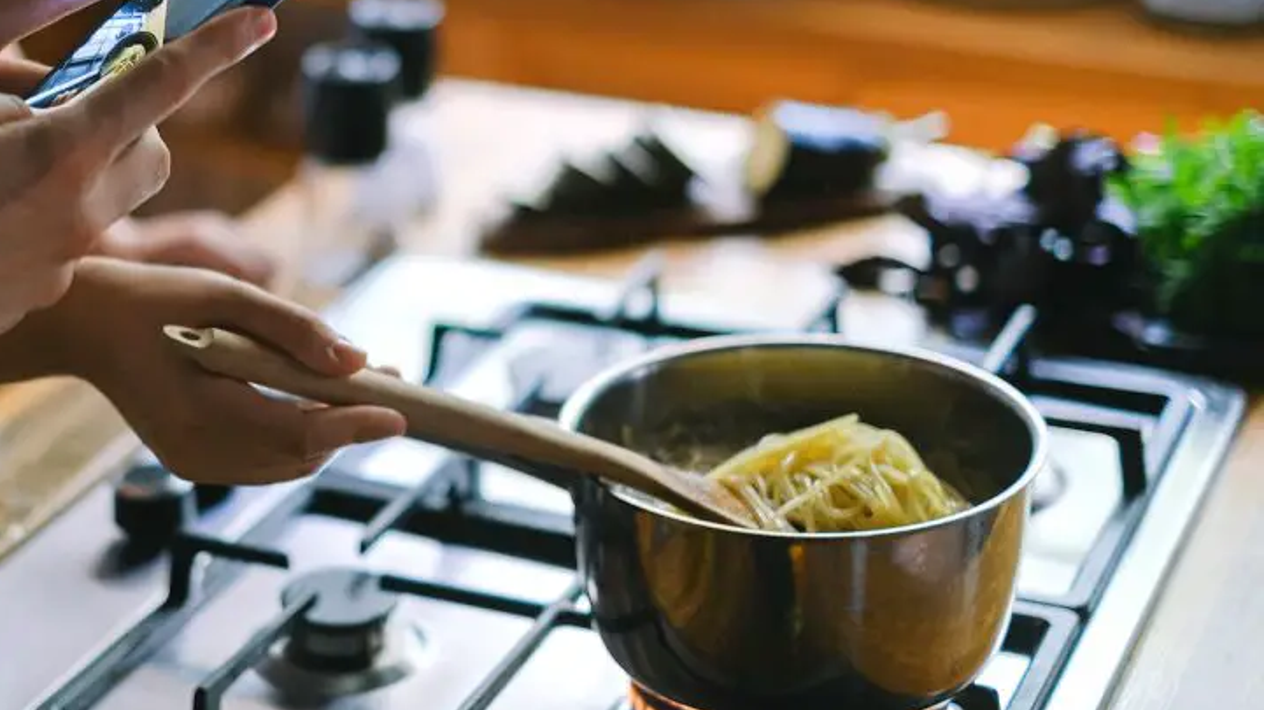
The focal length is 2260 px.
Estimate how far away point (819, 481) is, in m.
1.046
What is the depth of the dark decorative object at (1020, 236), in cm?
149.3
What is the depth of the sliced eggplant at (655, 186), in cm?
168.8
